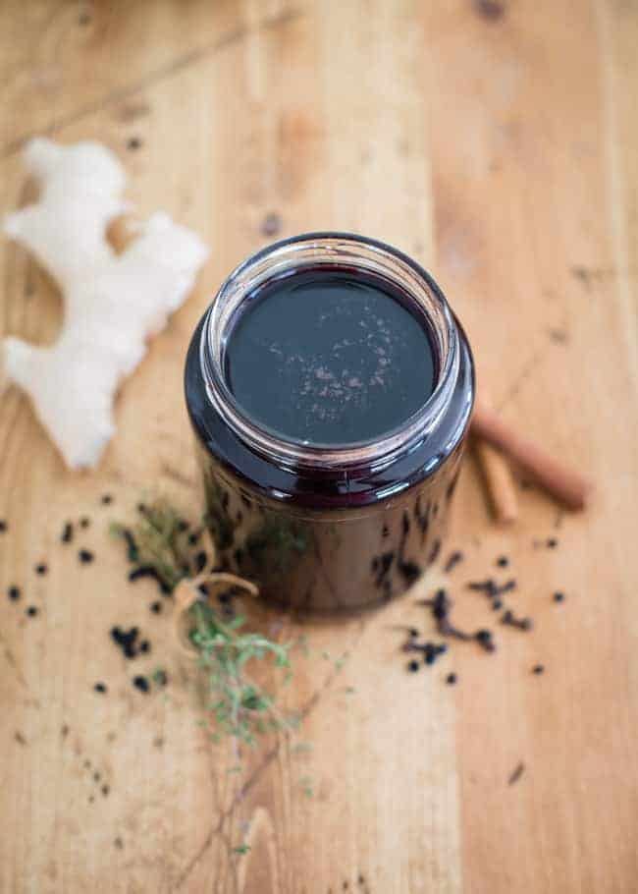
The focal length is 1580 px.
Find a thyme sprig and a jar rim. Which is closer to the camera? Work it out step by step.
Thyme sprig: at (210, 628), depth ≈ 55.0 cm
Jar rim: at (333, 254), depth ≈ 49.3 cm
Compare the depths: 49.3 < 55.0
Closer to the camera: jar rim
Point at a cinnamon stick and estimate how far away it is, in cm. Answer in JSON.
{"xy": [531, 459], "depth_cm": 56.9}
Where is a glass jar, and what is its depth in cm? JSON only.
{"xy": [333, 486], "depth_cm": 46.2}
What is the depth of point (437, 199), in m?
0.620
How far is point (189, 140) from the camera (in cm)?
63.2
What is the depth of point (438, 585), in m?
0.562
